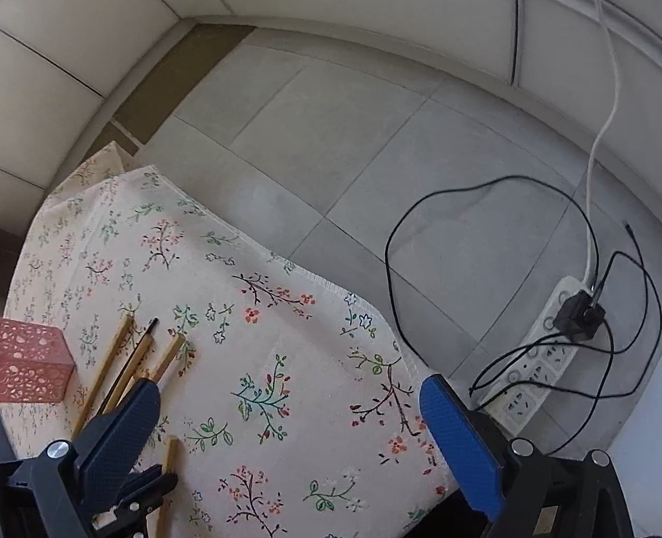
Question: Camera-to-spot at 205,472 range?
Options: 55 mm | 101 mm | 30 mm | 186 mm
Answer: 186 mm

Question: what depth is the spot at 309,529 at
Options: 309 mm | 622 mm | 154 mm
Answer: 154 mm

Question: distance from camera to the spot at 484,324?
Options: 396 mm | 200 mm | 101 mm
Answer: 396 mm

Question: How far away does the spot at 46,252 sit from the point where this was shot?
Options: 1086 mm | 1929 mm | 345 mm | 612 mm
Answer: 345 mm

